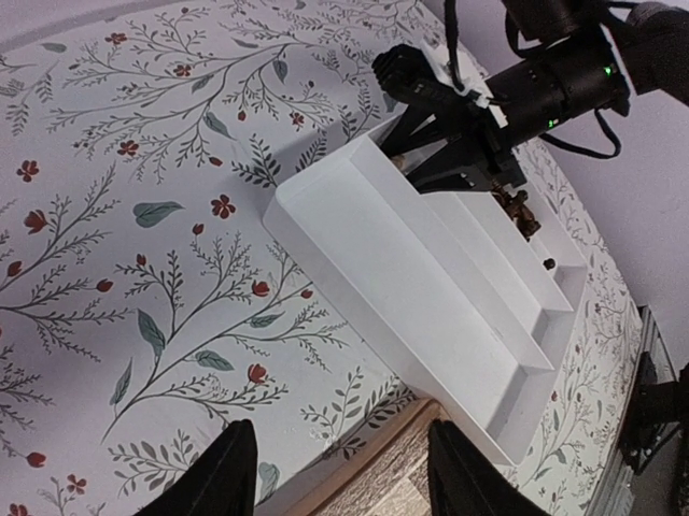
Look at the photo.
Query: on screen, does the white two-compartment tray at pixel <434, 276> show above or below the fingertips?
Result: above
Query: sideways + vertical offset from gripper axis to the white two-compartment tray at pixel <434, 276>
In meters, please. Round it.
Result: right 0.07 m, then down 0.06 m
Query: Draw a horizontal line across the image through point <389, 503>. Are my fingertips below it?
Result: no
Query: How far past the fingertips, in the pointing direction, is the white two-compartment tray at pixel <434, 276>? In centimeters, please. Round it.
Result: roughly 19 cm
